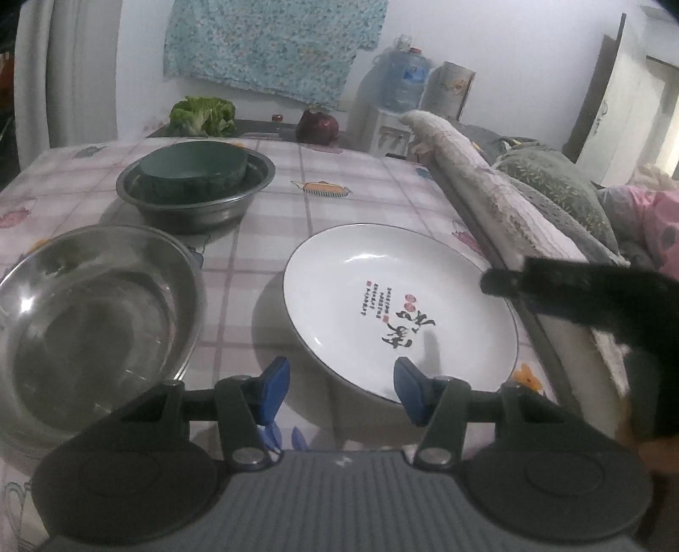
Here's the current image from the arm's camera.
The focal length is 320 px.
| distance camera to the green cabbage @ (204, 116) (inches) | 23.0 |
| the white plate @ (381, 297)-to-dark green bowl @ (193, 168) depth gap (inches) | 2.6 |
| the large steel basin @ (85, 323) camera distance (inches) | 7.0 |
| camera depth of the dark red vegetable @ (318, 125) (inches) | 24.6 |
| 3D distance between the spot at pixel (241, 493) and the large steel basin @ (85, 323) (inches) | 8.4 |
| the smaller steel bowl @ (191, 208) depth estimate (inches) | 9.3 |
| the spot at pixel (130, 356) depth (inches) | 6.8 |
